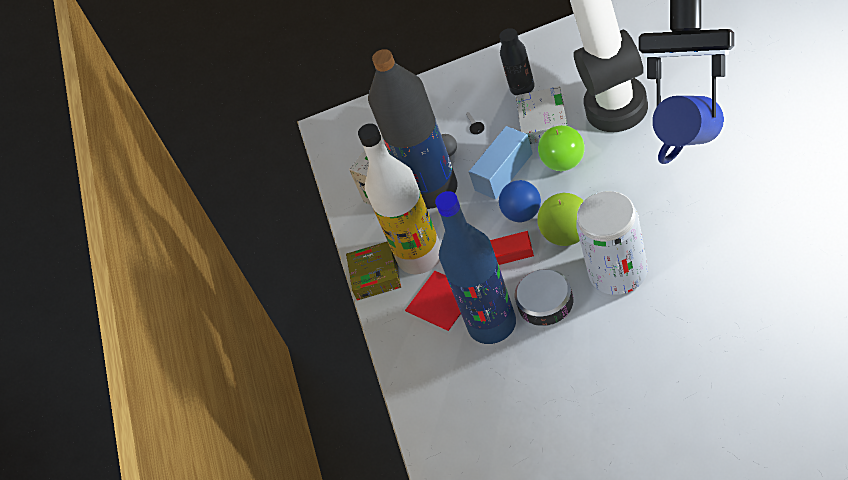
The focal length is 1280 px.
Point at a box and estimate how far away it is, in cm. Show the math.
Position in the image: (540, 112)
Endpoints: (519, 120), (564, 111)
Span in pixels = sqrt((564 - 519)**2 + (120 - 111)**2) = 46 px
True span ~ 7.6 cm
Distance from the camera = focal length * true span / span in pixels = 1280 * 7.6 / 46 = 211.5 cm
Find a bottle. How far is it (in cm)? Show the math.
Position in the image: (474, 275)
Endpoints: (446, 276), (495, 258)
Span in pixels = sqrt((495 - 446)**2 + (276 - 258)**2) = 52 px
True span ~ 7.3 cm
Distance from the camera = focal length * true span / span in pixels = 1280 * 7.3 / 52 = 179.7 cm
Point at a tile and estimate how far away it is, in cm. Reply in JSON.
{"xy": [435, 302], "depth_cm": 198.7}
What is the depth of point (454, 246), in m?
1.76
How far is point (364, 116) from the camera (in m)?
2.27
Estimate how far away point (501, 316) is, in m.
1.88
